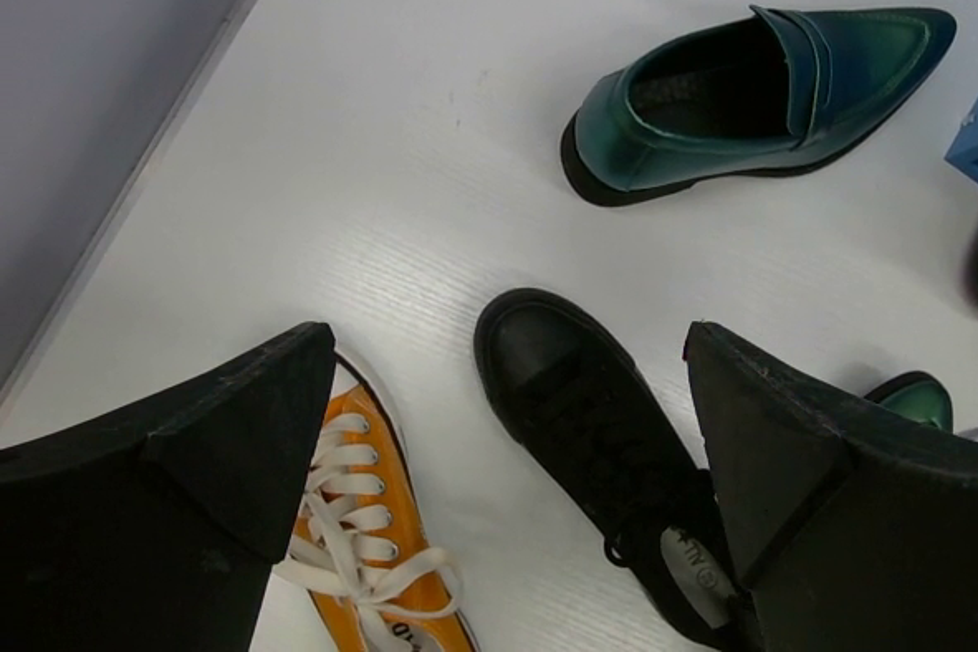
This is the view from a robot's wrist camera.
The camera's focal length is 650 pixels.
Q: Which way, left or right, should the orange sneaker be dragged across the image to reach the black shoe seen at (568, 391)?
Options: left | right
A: right
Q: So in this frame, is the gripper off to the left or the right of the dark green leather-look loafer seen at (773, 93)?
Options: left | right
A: left
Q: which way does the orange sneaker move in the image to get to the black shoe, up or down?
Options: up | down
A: up
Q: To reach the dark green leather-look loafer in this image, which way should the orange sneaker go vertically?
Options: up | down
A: up
